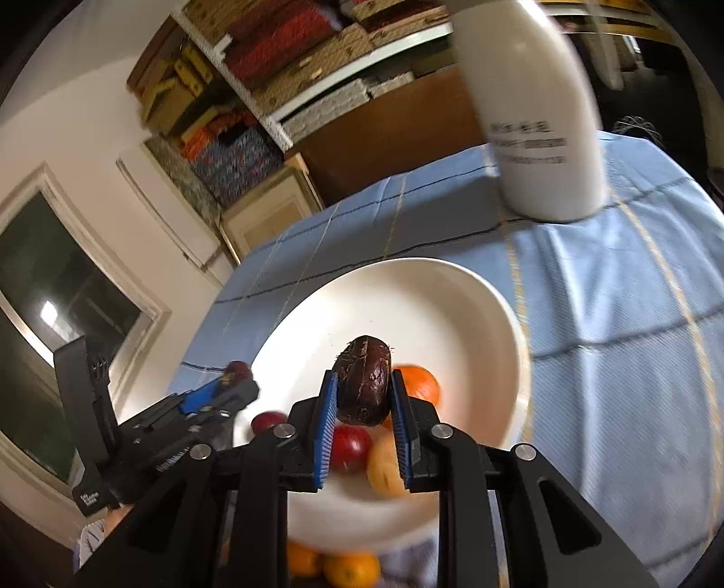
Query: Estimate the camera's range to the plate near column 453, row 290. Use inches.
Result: 9.0 in
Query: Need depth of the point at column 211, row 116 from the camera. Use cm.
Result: 107.1 cm
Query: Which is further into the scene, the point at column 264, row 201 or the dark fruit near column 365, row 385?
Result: the point at column 264, row 201
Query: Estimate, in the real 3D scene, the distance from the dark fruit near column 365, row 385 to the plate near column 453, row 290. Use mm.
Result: 144 mm
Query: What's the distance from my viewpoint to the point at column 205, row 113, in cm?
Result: 104.5 cm
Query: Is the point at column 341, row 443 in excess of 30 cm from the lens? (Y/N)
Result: N
